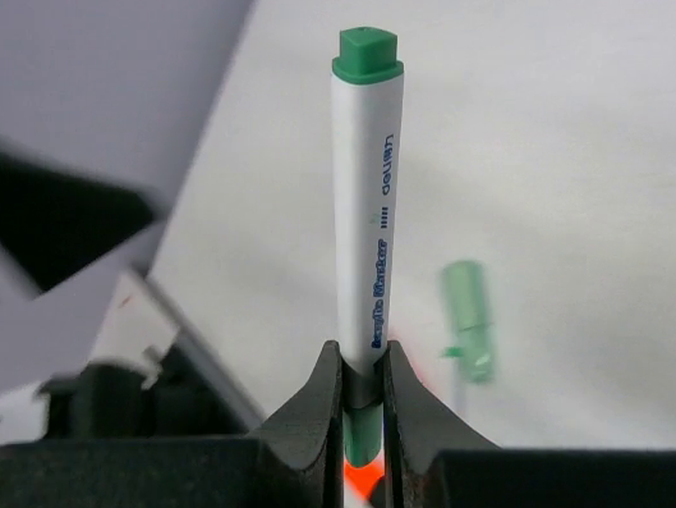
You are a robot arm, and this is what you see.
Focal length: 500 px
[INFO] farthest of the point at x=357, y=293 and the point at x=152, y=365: point at x=152, y=365
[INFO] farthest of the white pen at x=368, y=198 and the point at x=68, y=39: point at x=68, y=39
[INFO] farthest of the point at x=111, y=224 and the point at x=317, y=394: point at x=111, y=224
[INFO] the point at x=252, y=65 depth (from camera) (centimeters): 64.2
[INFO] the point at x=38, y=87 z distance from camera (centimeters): 59.1
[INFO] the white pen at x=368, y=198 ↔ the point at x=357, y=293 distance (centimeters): 2.4
